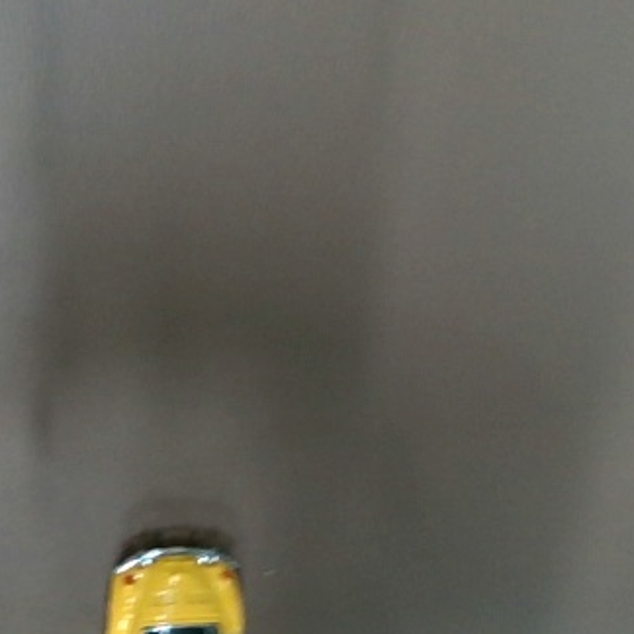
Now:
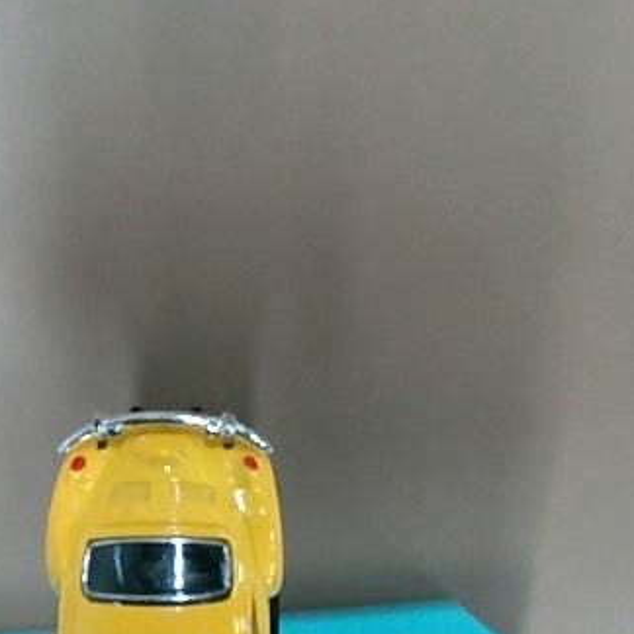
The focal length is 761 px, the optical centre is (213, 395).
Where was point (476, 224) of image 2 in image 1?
[587, 384]
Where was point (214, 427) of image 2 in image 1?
moved
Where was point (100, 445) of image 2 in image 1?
moved
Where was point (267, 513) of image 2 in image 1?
moved
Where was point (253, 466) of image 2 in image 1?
moved
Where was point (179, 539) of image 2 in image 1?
moved
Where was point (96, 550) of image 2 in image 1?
moved
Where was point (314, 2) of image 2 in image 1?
[418, 129]
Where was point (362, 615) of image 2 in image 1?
out of view
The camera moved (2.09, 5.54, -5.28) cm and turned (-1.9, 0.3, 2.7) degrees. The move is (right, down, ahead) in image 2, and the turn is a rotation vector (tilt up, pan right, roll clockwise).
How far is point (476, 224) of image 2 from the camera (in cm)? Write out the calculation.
Match in image 1: (587, 384)
Lens distortion: small
With the camera's turn undone = (587, 384) rotated by (1.9, -0.3, -2.7) degrees = (581, 341)
Parallax in y = 341 - 224 = 117 px
Pixels from centre = 341 - 395 = -54 px
Depth = (focal length * move down - pixels from centre * move ahead) / parallax = (761 * 5.54 - (-54) * (-5.28)) / 117 = (4215.94 - 285.12) / 117 = 3930.82 / 117 = 33.6 cm
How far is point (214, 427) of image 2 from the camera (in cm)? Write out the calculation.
Match in image 1: it moved, so can't triangulate
Estimated depth: about 15.3 cm
